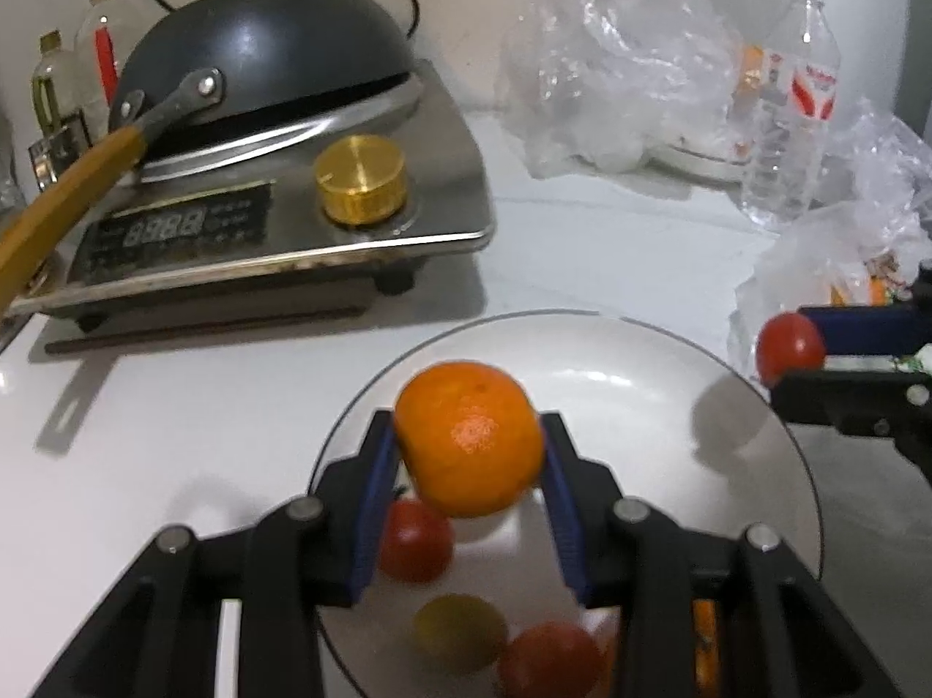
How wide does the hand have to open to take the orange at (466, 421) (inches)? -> Somewhere near 1.3 inches.
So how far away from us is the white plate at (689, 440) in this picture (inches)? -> Depth: 6.5 inches.
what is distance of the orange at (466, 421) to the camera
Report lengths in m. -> 0.098 meters, roughly.
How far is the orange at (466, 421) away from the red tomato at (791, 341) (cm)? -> Estimated: 10.2 centimeters.
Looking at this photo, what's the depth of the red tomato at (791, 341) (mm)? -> That's 112 millimeters.
